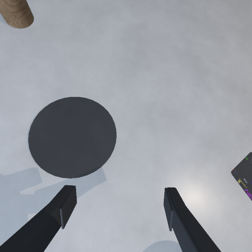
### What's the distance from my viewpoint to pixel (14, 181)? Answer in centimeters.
18.4 cm

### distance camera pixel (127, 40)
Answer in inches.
10.1 in

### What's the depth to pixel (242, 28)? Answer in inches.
12.1 in

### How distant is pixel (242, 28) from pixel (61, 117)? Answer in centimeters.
38.4 cm

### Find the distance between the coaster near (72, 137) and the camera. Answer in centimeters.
20.1 cm

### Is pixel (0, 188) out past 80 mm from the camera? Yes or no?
yes

